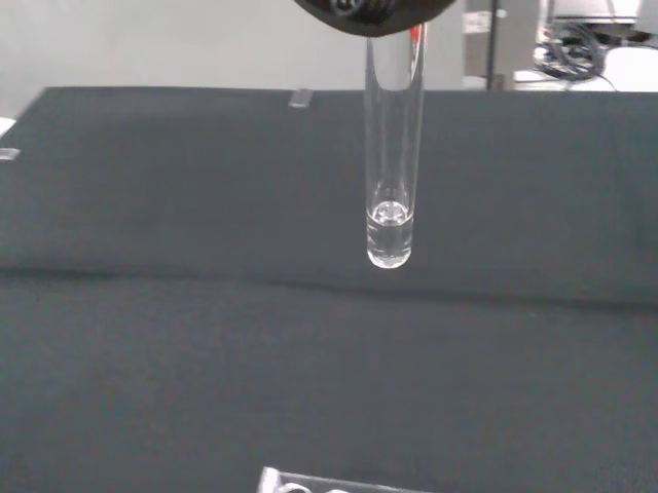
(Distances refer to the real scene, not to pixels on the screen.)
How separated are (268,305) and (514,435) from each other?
0.688 ft

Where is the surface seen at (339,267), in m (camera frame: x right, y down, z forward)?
(0.007, 0.017, 0.534)

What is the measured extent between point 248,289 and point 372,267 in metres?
0.11

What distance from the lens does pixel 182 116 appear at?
0.74 metres

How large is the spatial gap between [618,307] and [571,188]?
0.15 m

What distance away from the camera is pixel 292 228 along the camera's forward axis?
57.6 centimetres

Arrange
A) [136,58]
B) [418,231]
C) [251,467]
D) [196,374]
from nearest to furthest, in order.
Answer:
[251,467] < [196,374] < [418,231] < [136,58]

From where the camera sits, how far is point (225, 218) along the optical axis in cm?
59.4

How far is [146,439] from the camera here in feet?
1.40

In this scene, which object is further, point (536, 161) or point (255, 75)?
point (255, 75)

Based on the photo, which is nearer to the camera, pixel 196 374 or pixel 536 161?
pixel 196 374

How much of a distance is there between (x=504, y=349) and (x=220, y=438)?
0.691 feet

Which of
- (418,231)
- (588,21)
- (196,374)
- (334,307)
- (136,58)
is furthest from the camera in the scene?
(588,21)

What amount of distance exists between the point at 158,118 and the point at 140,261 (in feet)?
0.80

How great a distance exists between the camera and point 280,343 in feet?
1.57

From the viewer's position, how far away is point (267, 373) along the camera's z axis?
459 mm

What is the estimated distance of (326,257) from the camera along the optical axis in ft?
1.79

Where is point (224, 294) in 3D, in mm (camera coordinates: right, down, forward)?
(-89, 39, 520)

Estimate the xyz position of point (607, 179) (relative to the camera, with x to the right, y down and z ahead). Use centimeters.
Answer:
(26.0, -6.5, 59.9)

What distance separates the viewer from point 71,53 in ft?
5.43

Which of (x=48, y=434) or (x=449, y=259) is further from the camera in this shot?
(x=449, y=259)

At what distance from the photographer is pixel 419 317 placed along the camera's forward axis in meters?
0.49

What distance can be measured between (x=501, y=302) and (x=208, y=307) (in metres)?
0.23
